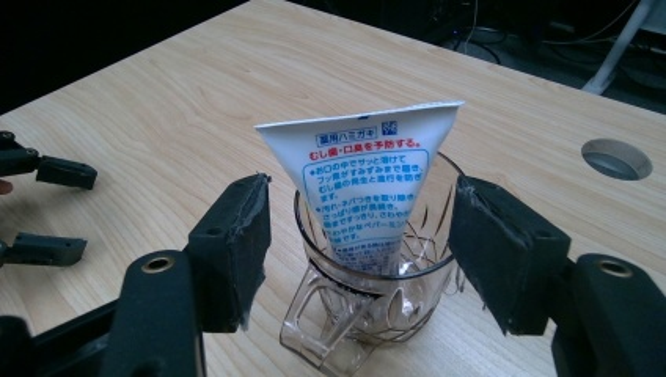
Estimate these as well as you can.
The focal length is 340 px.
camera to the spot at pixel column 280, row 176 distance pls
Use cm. Around 29.7 centimeters.
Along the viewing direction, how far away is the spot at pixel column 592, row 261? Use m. Around 0.065 meters.
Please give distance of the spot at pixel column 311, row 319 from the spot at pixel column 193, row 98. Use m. Around 0.291 meters.
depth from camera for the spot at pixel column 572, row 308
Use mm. Around 64 millimeters.
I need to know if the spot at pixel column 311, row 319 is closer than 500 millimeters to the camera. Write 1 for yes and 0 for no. 1
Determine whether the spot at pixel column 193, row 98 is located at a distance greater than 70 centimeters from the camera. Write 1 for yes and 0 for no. 0
